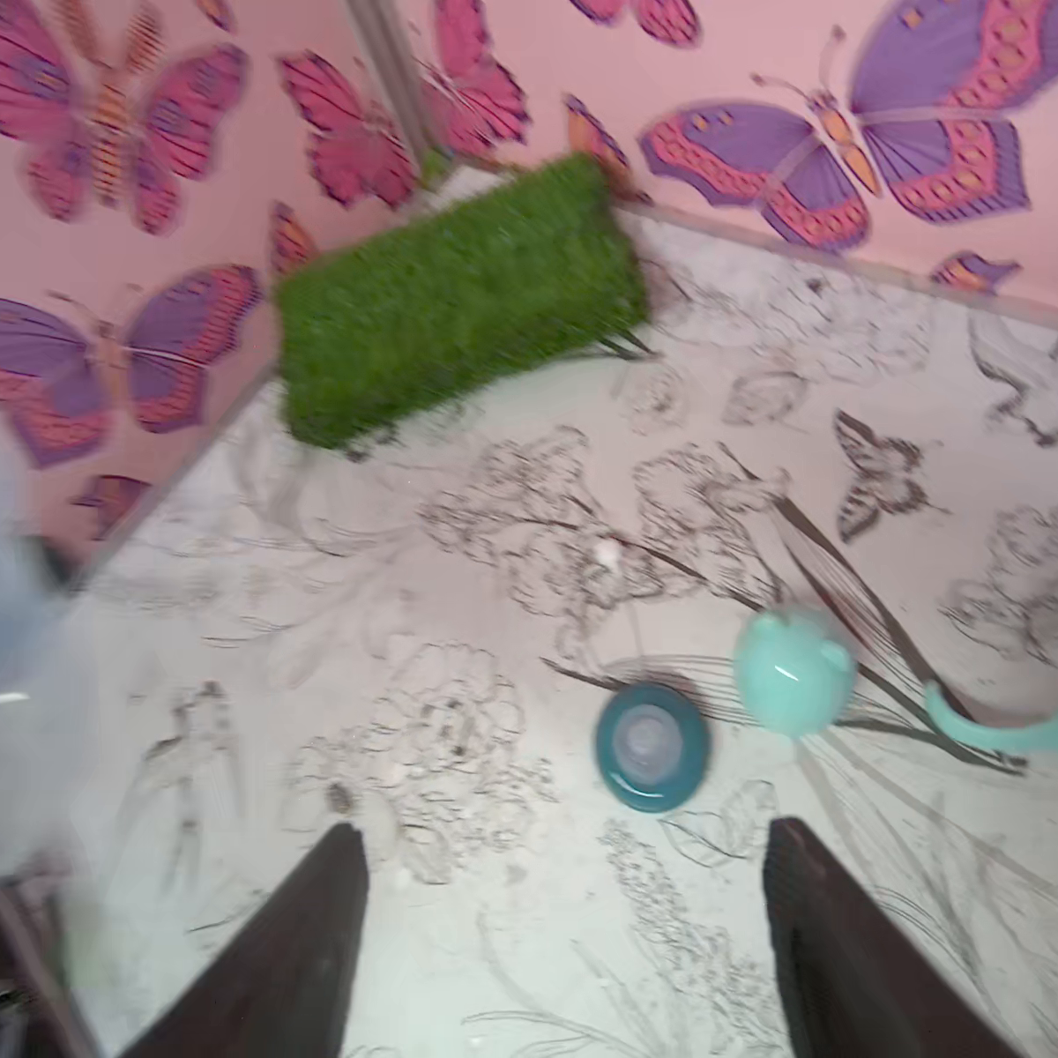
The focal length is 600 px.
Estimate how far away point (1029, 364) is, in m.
0.410
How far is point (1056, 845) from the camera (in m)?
0.297
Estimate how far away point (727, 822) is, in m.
0.336
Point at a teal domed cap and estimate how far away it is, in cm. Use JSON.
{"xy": [798, 670], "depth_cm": 31.6}
